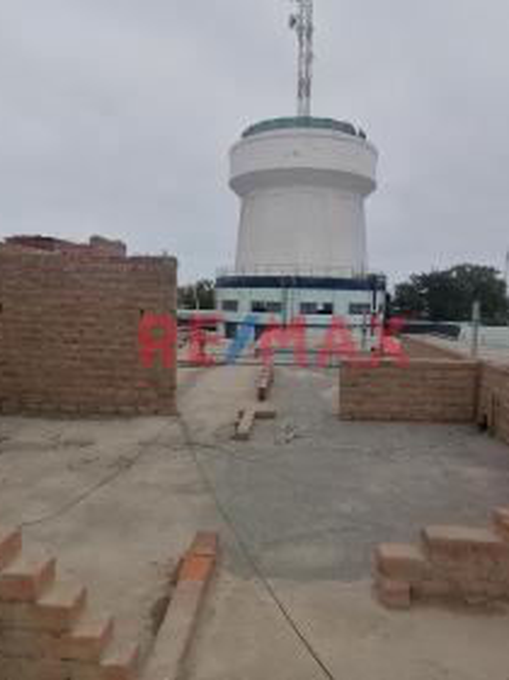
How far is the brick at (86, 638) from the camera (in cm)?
256.8
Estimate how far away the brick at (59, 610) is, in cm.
256.4
